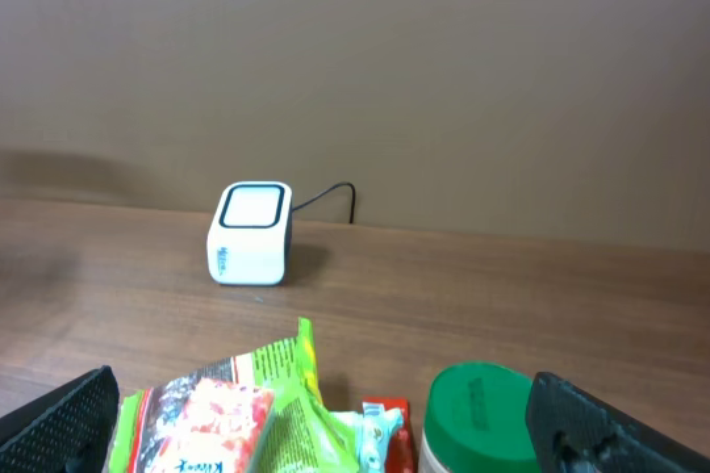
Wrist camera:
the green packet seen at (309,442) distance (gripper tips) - 174 millimetres.
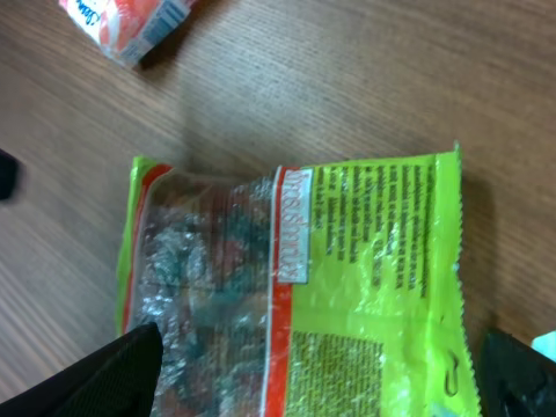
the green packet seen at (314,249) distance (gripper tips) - 52 millimetres.
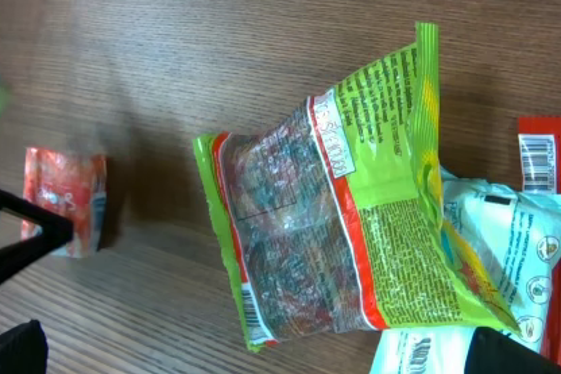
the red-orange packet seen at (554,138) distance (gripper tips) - 204 millimetres.
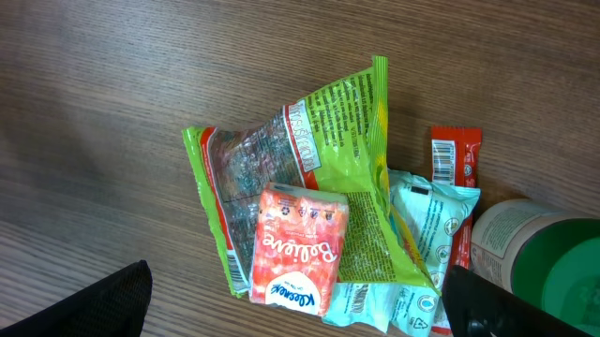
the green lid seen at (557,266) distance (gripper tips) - 132 millimetres.
